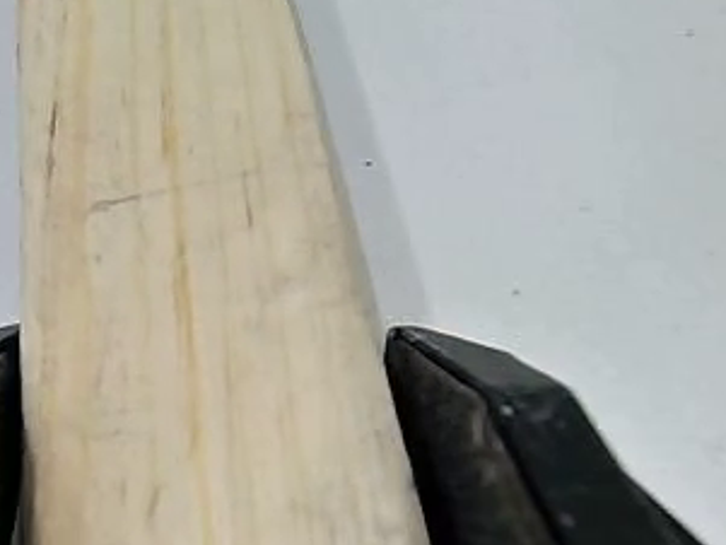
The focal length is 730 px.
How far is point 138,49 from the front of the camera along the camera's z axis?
104 mm

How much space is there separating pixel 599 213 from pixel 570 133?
0.016 meters

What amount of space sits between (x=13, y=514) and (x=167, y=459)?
0.021m

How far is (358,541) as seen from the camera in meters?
0.071

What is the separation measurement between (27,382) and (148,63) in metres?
0.050

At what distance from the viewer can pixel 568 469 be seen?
2.58 inches

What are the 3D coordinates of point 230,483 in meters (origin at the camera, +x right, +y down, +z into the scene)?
(-0.014, 0.022, 0.074)

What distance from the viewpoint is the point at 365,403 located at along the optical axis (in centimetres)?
7.9

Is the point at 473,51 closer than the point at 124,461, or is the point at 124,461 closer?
the point at 124,461

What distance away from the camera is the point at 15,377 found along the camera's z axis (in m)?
0.081

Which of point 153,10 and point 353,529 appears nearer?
point 353,529

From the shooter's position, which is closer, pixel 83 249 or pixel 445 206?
pixel 83 249

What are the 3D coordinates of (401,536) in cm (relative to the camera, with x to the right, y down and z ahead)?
(0.4, 2.6, 7.2)

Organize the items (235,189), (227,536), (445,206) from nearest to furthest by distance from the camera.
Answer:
(227,536) → (235,189) → (445,206)

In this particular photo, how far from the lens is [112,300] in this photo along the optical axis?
0.276 feet

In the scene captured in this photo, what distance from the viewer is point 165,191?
0.093 meters

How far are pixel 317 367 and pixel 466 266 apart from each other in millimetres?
44

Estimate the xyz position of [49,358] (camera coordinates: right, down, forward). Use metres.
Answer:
(-0.037, 0.010, 0.080)

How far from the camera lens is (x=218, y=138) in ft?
0.318

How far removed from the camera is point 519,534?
0.208ft

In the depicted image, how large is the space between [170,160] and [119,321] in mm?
24

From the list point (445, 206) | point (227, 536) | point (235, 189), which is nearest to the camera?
point (227, 536)

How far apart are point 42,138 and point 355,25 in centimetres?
6.9
